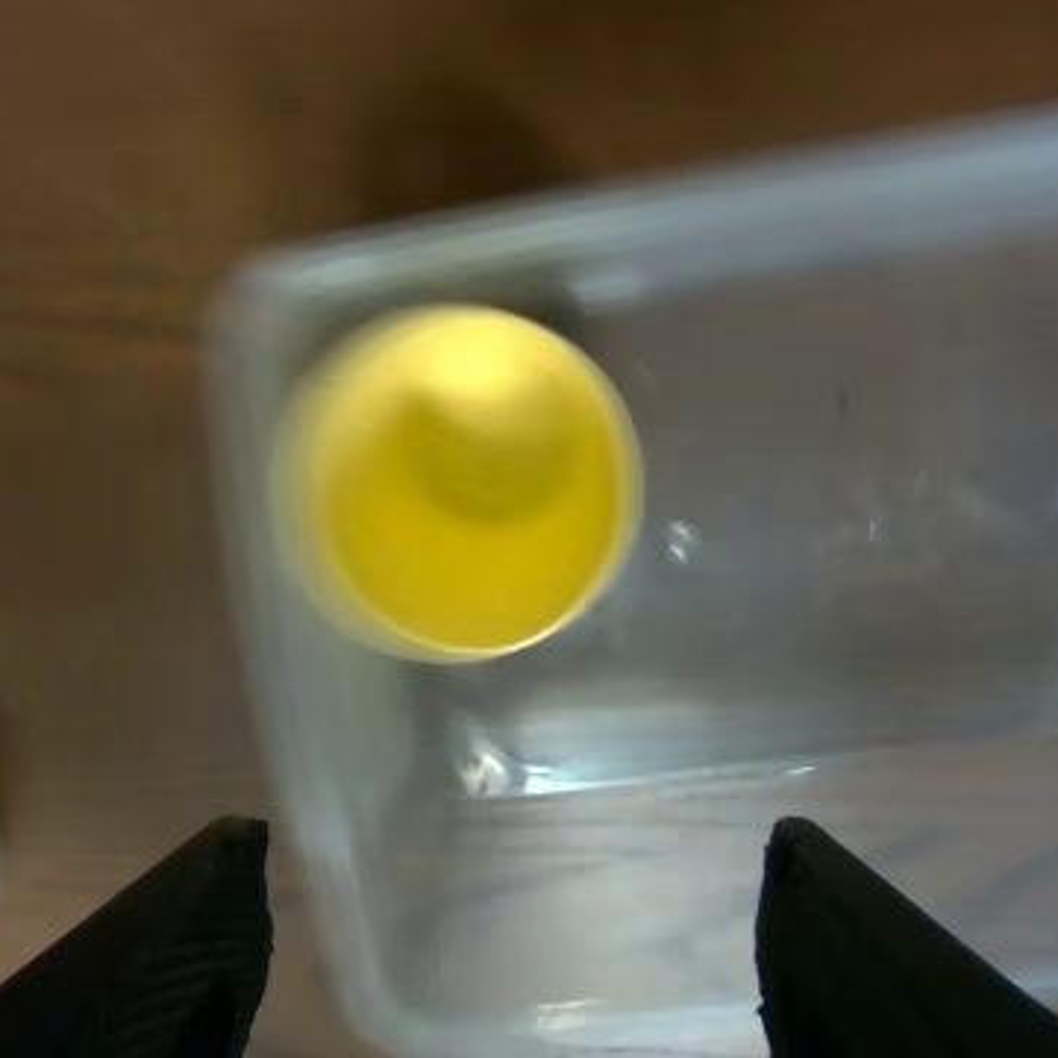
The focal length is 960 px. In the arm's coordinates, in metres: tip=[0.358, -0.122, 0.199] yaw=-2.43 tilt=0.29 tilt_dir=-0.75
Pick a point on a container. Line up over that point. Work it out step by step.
Container: at (1009, 627)
Going straight down, the gripper lands at: (512, 580)
Offset right in the picture ≈ 0.157 m
Offset up in the picture ≈ -0.029 m
Picture right, in the arm's axes = (cos(yaw), sin(yaw)) = (cos(-2.43), sin(-2.43)) = (-0.757, -0.653)
Picture up, in the arm's axes = (-sin(yaw), cos(yaw)) = (0.653, -0.757)
Move = offset right · picture right + offset up · picture up = 0.157 · (-0.757, -0.653) + (-0.029) · (0.653, -0.757) = (-0.138, -0.081) m
Target = tip + move = (0.358, -0.122) + (-0.138, -0.081) = (0.220, -0.203) m
Distance to move = √((-0.138)² + (-0.081)²) = 0.160 m
Already lined up (within 0.02 m)? 0.160 ≥ 0.02, so no
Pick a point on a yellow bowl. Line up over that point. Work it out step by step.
Yellow bowl: at (454, 454)
Going straight down, the gripper lands at: (512, 580)
Offset right in the picture ≈ -0.015 m
Offset up in the picture ≈ 0.029 m
Picture right, in the arm's axes = (cos(yaw), sin(yaw)) = (cos(-2.43), sin(-2.43)) = (-0.757, -0.653)
Picture up, in the arm's axes = (-sin(yaw), cos(yaw)) = (0.653, -0.757)
Move = offset right · picture right + offset up · picture up = -0.015 · (-0.757, -0.653) + 0.029 · (0.653, -0.757) = (0.030, -0.012) m
Target = tip + move = (0.358, -0.122) + (0.030, -0.012) = (0.388, -0.134) m
Distance to move = √(0.030² + (-0.012)²) = 0.032 m
Already lined up (within 0.02 m)? 0.032 ≥ 0.02, so no
